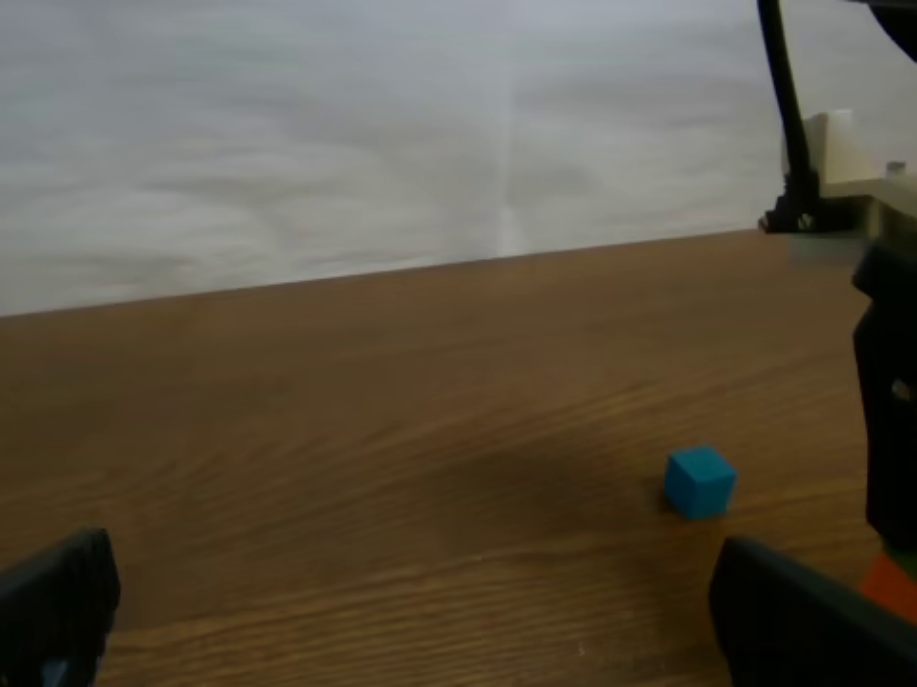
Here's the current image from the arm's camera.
| estimated depth of the small blue cube | 333 millimeters. |
